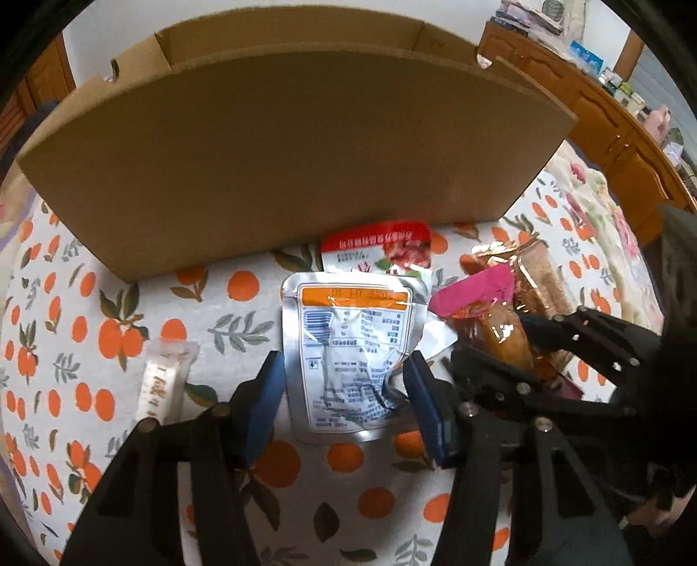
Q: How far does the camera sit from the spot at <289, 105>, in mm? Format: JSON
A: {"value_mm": 75}
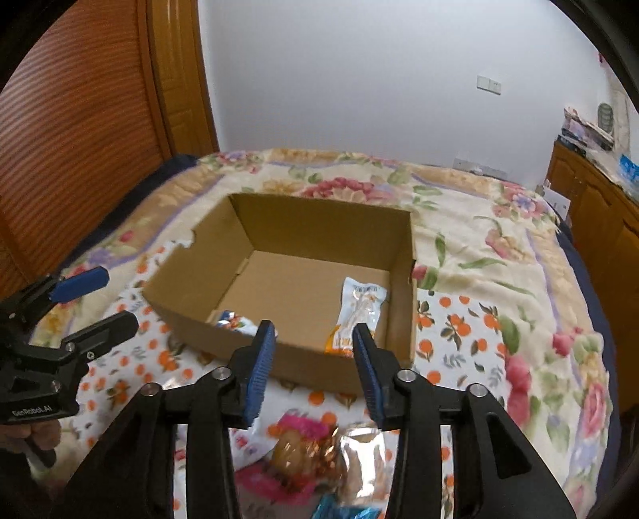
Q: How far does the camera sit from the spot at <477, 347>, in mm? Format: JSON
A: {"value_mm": 295}
